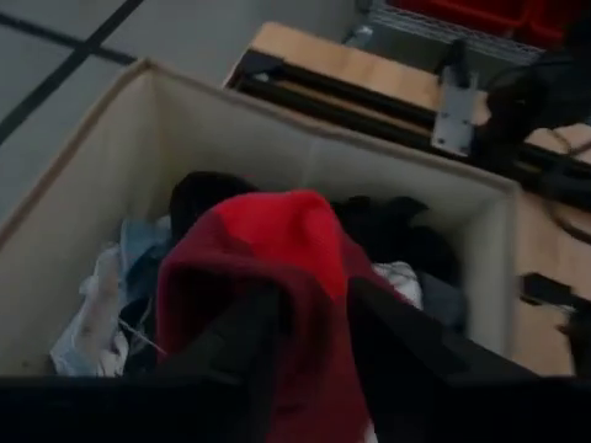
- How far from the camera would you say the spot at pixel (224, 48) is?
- roughly 193.8 cm
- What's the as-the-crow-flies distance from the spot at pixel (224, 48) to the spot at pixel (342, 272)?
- roughly 204.6 cm
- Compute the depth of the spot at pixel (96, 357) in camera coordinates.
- roughly 28.0 cm
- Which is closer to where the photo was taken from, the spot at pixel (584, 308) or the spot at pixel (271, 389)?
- the spot at pixel (271, 389)
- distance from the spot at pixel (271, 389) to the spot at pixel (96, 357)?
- roughly 24.6 cm
